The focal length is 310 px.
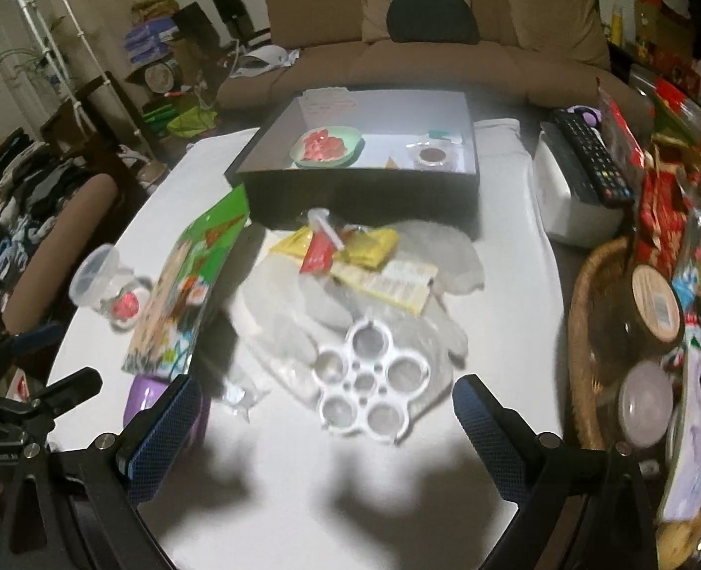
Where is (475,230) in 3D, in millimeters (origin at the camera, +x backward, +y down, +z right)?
(-398, -75, 175)

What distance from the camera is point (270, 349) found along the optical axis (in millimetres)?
307

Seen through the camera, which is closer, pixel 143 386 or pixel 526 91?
pixel 143 386

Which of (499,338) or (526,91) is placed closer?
(499,338)

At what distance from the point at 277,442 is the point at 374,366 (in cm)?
14.5

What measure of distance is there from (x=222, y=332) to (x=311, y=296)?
6.02 inches

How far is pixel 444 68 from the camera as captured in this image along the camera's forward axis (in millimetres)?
832

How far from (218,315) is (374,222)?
24.2cm

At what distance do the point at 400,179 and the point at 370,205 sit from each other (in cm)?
5.6

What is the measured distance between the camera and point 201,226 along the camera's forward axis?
429 mm

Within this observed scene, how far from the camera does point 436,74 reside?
84.7 cm

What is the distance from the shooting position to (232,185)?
38.8 cm

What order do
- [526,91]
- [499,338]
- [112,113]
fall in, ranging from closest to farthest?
[499,338] < [526,91] < [112,113]

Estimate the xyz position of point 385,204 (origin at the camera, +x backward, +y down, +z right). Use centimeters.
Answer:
(-35.5, -9.6, 4.2)

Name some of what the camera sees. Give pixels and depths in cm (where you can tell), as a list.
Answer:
- white ring-shaped tray [368,383]
- green snack bag [184,293]: 33.8 cm
- black box [363,193]: 34.9 cm
- wicker basket [581,334]: 21.8 cm

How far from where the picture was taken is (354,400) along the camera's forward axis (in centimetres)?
26.6

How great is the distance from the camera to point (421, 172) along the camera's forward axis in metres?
0.307

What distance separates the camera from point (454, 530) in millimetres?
211
